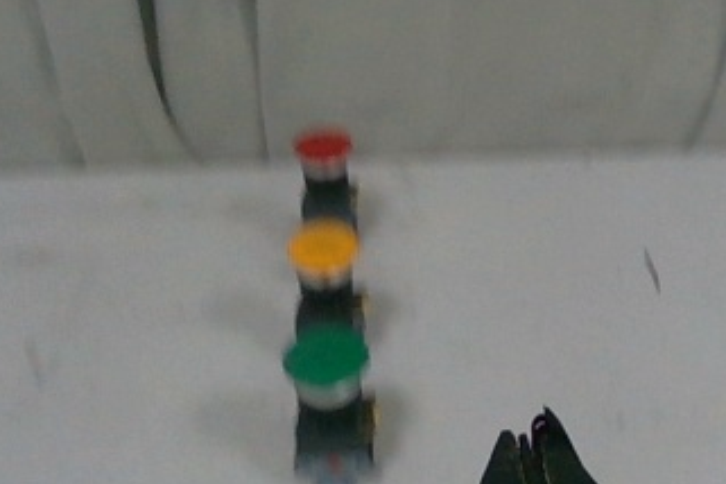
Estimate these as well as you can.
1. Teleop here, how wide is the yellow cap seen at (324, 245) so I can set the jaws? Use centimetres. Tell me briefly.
Maybe 3.5 centimeters.
